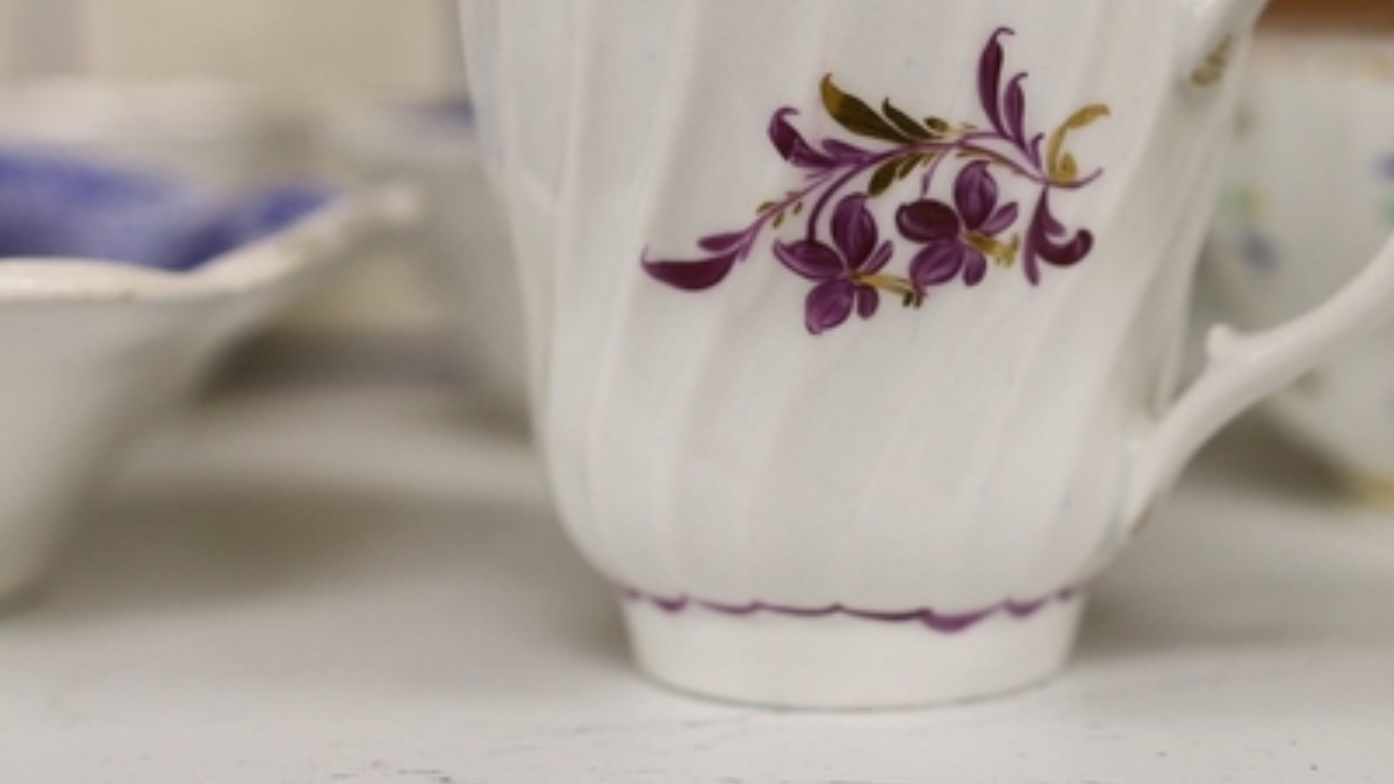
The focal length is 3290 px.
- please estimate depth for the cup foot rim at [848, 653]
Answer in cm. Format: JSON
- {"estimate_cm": 27.0}
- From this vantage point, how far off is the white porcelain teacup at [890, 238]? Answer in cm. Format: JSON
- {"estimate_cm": 25.7}
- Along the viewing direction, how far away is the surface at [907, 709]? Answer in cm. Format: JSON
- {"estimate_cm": 27.2}
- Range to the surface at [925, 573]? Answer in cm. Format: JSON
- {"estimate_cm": 26.6}
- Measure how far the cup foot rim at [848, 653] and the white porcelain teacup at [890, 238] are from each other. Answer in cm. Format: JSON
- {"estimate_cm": 3.6}
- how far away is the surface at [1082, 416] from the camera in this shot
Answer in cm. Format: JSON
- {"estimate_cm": 26.6}
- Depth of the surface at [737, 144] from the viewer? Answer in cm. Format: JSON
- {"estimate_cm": 25.6}
